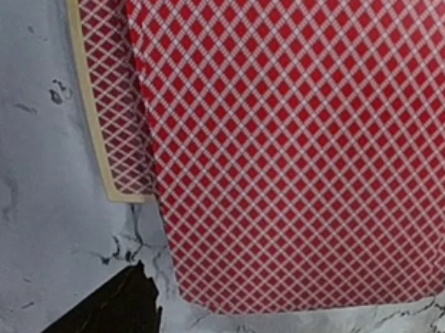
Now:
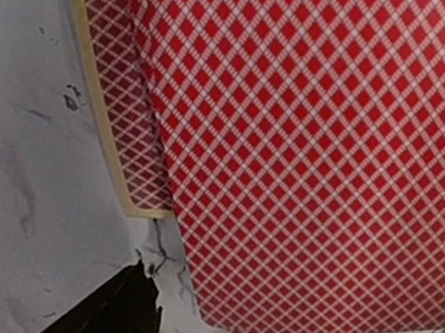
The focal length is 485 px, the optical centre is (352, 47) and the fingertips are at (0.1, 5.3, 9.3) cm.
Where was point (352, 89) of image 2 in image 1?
[316, 81]
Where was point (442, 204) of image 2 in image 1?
[396, 184]
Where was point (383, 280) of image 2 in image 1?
[345, 255]
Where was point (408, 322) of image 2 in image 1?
[368, 296]
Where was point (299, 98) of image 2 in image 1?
[271, 89]
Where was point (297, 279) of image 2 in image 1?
[268, 254]
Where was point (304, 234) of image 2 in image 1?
[273, 211]
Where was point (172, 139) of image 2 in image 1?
[159, 126]
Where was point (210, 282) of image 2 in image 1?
[188, 258]
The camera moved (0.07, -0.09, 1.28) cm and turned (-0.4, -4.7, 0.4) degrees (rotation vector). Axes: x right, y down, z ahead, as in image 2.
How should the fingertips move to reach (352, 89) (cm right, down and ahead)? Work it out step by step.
Match in image 1: (316, 81)
Lens distortion: small
With the camera's turn undone = (316, 81) rotated by (0.4, 4.7, -0.4) degrees = (356, 78)
Shift in y = 78 - 89 = -11 px
Pixels from centre = 78 - 47 = 31 px
Depth = (focal length * move down - pixels from centre * move ahead) / shift = (485 * (-0.09) - 31 * 1.28) / (-11) = (-43.65 - 39.68) / (-11) = -83.33 / (-11) = 7.6 cm
Right of the camera = (x - centre x) * depth / focal length = (352 - 352) * 7.6 / 485 = 0.0 cm
Down from the camera = (y - centre y) * depth / focal length = (89 - 47) * 7.6 / 485 = 0.7 cm
Offset = (right, down, depth) - fingertips = (0.0, 0.7, 7.6) - (0.1, 5.3, 9.3) = (-0.1, -4.6, -1.7) cm
Between the fingers? no
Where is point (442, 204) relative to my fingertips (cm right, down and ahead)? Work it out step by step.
Match in image 1: (396, 184)
Lens distortion: too large to triangulate
Depth: about 8.4 cm
Right of the camera: about 1.7 cm
Down from the camera: about 2.9 cm
Offset = (right, down, depth) - fingertips = (1.7, 2.9, 8.4) - (0.1, 5.3, 9.3) = (1.6, -2.4, -0.9) cm
Between the fingers? no
